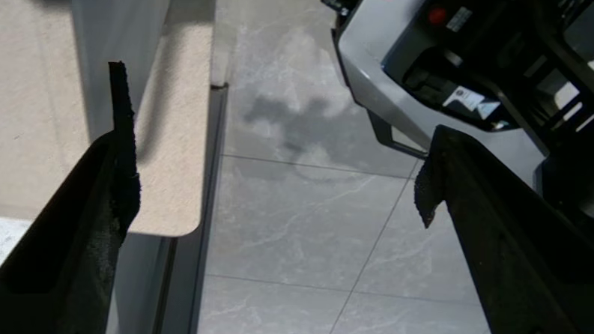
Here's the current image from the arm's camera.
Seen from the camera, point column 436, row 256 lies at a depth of 1482 mm.
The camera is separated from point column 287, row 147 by 1201 mm.
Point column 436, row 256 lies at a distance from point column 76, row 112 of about 1419 mm.
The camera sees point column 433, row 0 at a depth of 753 mm.
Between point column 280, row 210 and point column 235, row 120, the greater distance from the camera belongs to point column 280, row 210.
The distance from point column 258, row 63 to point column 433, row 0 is 411 mm.
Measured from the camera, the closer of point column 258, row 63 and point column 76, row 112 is point column 76, row 112.
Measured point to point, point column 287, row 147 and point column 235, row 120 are 149 mm apart.
